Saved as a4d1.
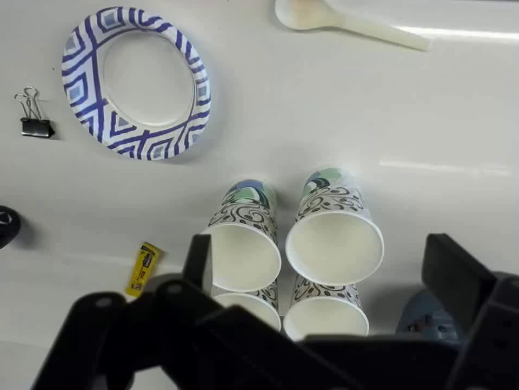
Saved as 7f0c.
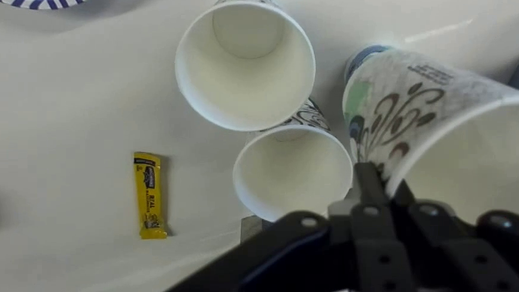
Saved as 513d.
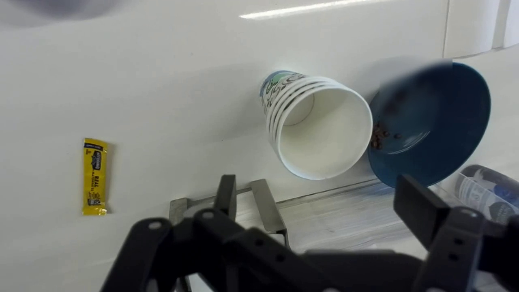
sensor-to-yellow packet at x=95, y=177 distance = 37.0cm
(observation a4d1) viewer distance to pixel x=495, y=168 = 42.2cm
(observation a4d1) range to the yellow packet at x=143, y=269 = 55.5cm
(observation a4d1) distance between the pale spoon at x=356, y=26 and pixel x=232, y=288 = 27.5cm
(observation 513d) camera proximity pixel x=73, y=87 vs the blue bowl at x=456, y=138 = pixel x=73, y=87
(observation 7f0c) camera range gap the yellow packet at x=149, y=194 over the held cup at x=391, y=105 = 29.3cm
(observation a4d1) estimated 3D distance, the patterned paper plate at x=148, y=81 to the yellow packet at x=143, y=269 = 26.9cm
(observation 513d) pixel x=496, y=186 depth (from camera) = 46.2cm
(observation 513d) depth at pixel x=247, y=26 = 34.0cm
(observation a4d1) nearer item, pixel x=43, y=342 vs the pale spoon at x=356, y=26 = the pale spoon at x=356, y=26
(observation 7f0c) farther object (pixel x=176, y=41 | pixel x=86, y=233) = pixel x=86, y=233
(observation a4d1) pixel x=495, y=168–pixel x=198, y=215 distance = 33.7cm
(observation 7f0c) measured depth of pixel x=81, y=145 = 43.4cm
